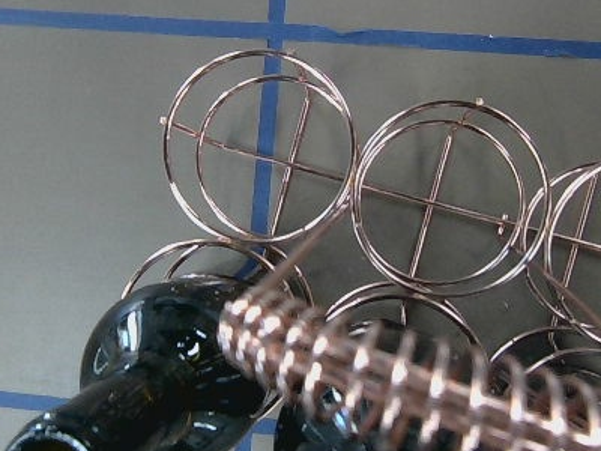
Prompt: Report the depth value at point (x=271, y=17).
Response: 42.0cm

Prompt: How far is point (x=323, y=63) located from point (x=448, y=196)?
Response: 10.9cm

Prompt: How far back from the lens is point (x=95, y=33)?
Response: 43.5cm

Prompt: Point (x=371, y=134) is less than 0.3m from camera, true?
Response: no

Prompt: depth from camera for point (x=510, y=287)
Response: 40.3cm

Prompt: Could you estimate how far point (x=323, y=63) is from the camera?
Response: 41.6cm

